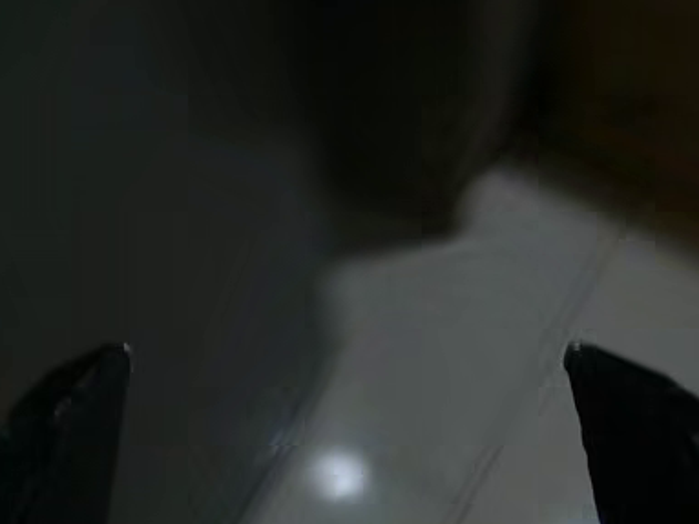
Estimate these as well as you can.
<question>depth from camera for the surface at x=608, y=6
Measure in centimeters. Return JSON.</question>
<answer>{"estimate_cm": 89.2}</answer>
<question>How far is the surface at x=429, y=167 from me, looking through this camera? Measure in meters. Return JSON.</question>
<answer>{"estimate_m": 0.929}</answer>
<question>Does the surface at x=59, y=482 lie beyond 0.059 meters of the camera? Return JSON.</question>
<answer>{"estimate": true}</answer>
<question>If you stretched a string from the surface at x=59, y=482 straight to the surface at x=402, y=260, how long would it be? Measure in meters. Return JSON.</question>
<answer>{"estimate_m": 0.948}</answer>
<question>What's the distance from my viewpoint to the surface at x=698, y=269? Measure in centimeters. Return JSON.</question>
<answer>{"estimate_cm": 97.9}</answer>
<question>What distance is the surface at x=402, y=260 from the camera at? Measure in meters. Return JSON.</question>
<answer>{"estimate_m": 1.020}</answer>
